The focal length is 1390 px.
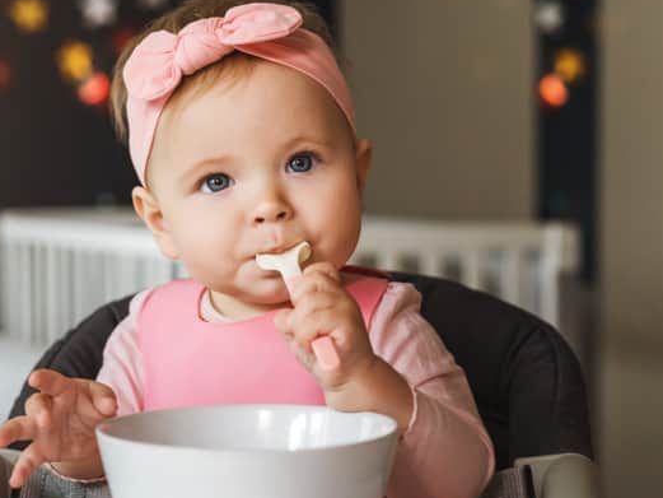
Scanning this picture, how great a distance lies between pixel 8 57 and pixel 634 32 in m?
1.68

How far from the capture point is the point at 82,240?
2.62 metres

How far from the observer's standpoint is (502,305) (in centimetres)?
89

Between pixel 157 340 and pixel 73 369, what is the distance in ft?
0.28

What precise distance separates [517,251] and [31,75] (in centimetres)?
199

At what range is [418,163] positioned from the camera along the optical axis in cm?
383

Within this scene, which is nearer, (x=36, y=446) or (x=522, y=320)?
(x=36, y=446)

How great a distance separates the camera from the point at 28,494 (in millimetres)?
740

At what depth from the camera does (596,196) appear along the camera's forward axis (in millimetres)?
3048

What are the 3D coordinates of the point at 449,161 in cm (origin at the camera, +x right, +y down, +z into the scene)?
(31, -23, 366)

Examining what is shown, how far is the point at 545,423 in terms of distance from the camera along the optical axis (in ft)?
2.66

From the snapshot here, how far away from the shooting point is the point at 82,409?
2.16 feet

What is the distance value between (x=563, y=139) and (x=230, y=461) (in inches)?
107

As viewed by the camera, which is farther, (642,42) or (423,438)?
(642,42)

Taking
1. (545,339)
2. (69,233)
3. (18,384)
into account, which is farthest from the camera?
(69,233)

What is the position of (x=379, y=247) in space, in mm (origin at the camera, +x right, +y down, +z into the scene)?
(73, -2, 2132)

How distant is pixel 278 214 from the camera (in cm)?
70

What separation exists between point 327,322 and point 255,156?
0.13m

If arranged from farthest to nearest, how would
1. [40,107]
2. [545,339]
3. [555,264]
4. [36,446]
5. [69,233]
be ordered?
[40,107] → [69,233] → [555,264] → [545,339] → [36,446]

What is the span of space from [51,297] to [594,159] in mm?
1200

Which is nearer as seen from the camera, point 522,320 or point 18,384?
point 522,320

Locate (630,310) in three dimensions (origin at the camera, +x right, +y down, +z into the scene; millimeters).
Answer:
(622, 129, 2956)

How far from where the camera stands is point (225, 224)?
2.31 ft
